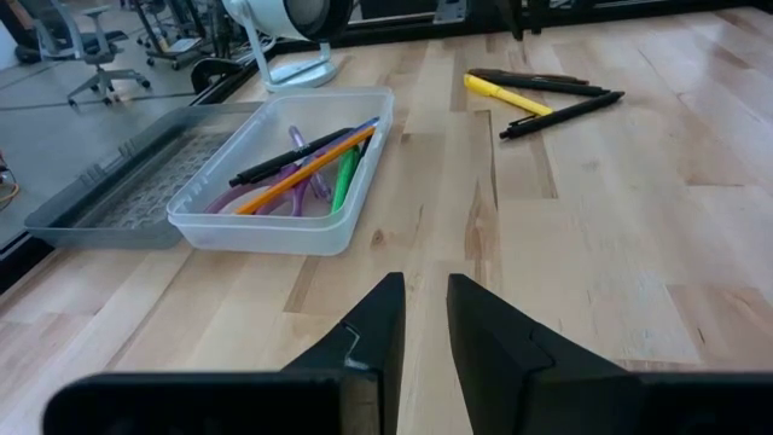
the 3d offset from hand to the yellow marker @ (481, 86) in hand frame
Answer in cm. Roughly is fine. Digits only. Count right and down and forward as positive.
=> +9, -5, +37
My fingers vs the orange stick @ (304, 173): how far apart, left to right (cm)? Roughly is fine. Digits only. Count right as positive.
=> -8
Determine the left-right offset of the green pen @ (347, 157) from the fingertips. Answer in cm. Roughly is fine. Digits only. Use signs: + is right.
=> -5
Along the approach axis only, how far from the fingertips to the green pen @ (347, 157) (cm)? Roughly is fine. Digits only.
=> 24
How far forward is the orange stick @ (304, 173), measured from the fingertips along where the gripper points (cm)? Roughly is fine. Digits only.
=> 21
